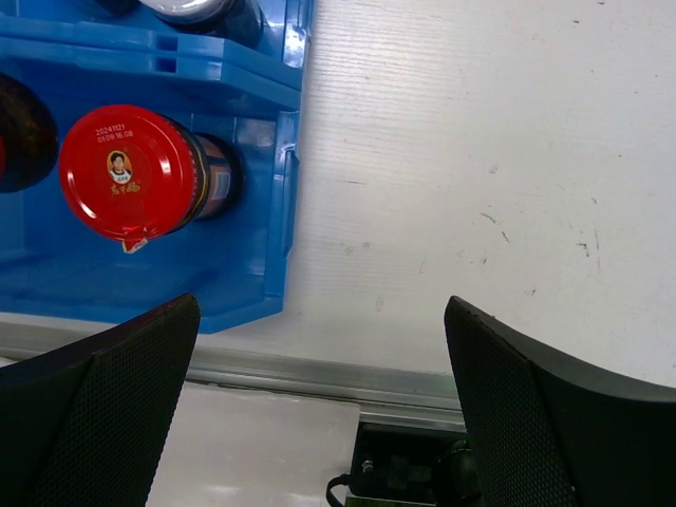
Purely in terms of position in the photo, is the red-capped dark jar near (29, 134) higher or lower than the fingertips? Higher
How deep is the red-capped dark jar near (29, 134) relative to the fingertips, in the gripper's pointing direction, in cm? 10.3 cm
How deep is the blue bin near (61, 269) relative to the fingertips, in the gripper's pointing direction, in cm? 10.4 cm
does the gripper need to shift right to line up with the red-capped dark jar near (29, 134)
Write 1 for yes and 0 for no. 0
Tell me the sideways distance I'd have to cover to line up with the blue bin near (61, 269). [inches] Left: 7.9 in
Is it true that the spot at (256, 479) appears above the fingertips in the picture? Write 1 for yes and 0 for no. 0
